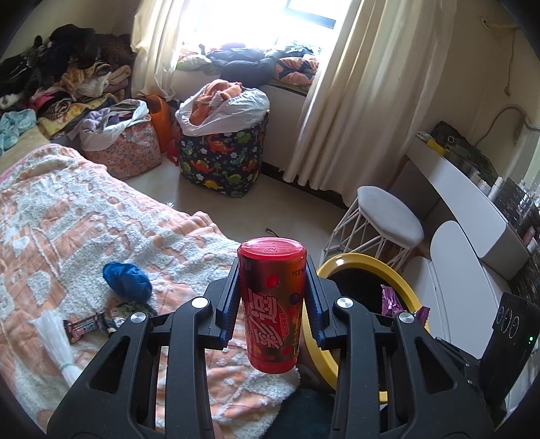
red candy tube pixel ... <271, 304>
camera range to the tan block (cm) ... not visible
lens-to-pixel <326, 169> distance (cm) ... 123.9
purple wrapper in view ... true
